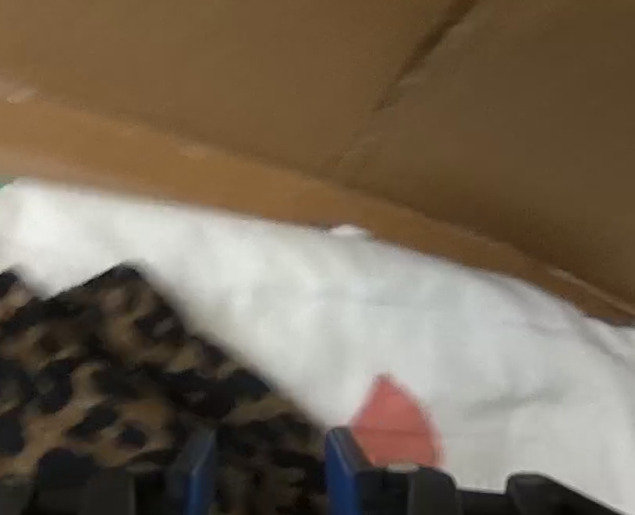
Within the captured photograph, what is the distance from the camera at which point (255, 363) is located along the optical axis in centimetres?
22.1

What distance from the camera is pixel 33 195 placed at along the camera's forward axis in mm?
214

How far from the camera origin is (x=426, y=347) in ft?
0.834

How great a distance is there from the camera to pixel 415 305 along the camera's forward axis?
0.849 ft

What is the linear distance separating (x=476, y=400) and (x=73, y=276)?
0.182m

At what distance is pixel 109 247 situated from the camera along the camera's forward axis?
21.6 cm

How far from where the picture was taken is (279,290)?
23.6 centimetres

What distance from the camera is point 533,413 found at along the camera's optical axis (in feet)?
0.868

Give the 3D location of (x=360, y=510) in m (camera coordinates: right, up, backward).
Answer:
(0.008, -0.045, -0.096)

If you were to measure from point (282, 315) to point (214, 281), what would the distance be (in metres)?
0.030

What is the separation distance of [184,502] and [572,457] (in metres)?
0.239

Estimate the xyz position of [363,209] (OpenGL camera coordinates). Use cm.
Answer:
(2.2, 2.3, -27.4)

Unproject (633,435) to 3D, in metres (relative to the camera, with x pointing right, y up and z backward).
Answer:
(0.183, -0.097, -0.285)

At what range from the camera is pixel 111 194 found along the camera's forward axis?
0.229 meters

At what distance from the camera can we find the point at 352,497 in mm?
100

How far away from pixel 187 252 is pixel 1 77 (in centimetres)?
13.1

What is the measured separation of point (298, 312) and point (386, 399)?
0.051 meters

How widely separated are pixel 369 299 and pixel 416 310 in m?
0.024
